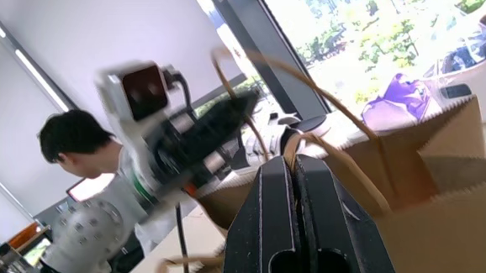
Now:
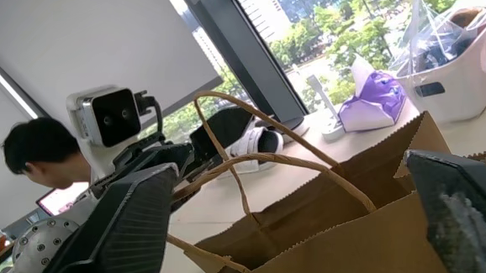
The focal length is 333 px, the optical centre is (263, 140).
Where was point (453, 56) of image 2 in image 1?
[481, 58]
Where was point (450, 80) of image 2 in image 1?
[477, 82]
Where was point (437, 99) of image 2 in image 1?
hidden
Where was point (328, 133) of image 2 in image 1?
[351, 132]
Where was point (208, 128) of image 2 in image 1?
moved
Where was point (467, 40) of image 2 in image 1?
out of view
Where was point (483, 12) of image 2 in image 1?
out of view
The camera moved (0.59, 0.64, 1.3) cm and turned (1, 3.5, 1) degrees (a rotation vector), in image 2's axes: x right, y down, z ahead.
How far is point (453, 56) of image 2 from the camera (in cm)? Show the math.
In image 1: (481, 58)
Lens distortion: small
With the camera's turn undone = (481, 58) rotated by (-1, -3.5, -1) degrees = (451, 64)
Shift in y = 64 - 56 = 8 px, too small to triangulate
Depth by eye ≈ 42.3 cm
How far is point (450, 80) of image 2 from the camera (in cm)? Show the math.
In image 1: (477, 82)
Lens distortion: small
With the camera's turn undone = (477, 82) rotated by (-1, -3.5, -1) degrees = (448, 87)
Shift in y = 87 - 80 = 7 px, too small to triangulate
Depth by eye ≈ 41.3 cm
